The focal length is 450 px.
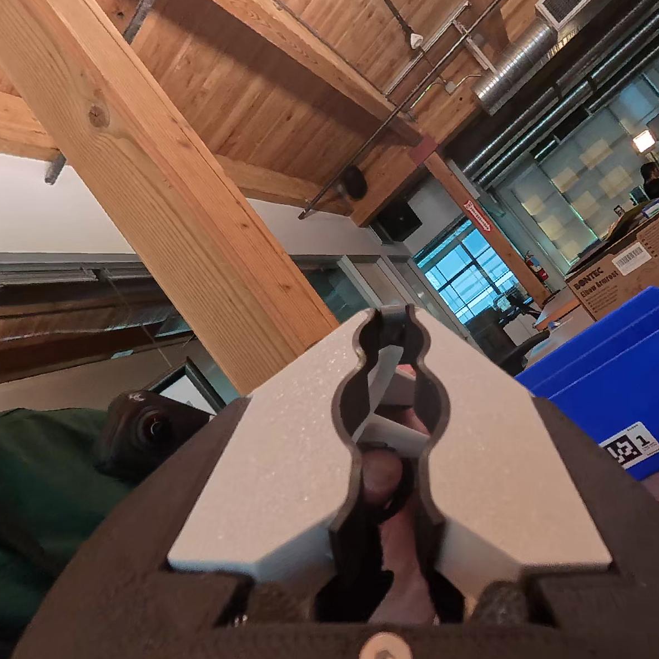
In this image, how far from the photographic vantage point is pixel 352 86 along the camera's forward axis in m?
3.70

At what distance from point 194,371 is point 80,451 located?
1.704ft

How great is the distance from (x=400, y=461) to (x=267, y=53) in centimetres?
388.8

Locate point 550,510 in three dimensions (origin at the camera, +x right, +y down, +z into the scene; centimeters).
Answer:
(3.5, 2.9, 6.5)

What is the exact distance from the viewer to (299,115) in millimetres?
4242

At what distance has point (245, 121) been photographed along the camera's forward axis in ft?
12.93

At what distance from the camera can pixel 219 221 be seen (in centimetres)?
84.5

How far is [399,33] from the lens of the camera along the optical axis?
13.533ft

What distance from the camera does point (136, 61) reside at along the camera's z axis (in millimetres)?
1022

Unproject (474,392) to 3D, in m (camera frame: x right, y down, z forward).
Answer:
(0.032, 0.014, 0.091)

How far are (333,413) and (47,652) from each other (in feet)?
0.17

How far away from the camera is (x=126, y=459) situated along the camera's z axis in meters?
0.23

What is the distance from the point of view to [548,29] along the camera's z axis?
12.960 feet

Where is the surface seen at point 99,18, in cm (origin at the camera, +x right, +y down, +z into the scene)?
(-45.7, -63.6, 103.6)

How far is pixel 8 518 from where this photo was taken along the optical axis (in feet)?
1.03

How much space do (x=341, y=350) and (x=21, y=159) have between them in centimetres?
320.8
